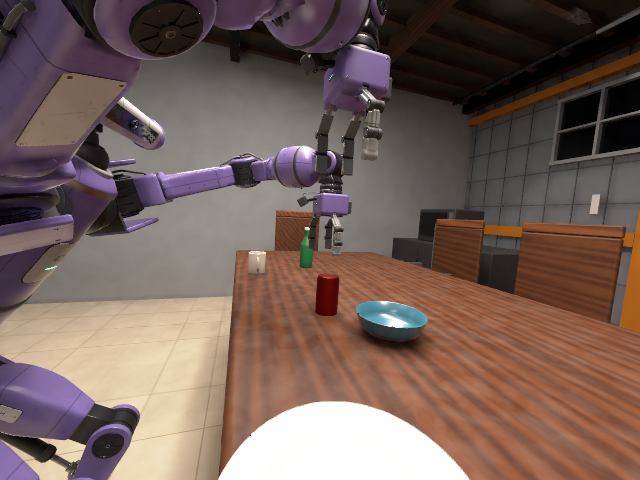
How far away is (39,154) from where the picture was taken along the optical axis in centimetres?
28.6

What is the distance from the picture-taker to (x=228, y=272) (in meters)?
3.153

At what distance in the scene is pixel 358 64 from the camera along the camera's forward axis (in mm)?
365

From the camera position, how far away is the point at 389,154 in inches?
143.78

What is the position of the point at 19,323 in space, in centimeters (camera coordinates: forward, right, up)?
(217.7, -257.7, -71.6)

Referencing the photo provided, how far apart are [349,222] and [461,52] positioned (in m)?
2.327

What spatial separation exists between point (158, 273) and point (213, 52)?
2.582m

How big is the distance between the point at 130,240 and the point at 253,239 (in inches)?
51.83

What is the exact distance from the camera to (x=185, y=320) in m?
2.424

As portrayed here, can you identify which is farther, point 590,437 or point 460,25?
point 460,25

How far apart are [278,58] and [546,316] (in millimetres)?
3477

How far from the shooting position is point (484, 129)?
3.852 meters

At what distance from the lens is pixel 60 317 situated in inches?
91.91

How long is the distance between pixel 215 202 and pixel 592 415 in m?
3.197

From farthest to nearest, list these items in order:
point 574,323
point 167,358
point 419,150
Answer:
1. point 419,150
2. point 167,358
3. point 574,323

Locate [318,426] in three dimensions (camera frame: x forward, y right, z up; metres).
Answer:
(0.323, -0.002, -0.237)

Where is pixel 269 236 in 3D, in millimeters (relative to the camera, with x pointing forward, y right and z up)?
(3259, -648, 45)

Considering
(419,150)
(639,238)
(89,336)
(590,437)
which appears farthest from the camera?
(419,150)

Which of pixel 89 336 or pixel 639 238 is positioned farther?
pixel 639 238

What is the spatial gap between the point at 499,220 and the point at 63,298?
17.684 feet

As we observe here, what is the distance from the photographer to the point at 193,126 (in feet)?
9.427

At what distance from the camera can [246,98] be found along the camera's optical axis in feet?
9.870

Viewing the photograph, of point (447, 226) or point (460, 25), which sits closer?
point (447, 226)
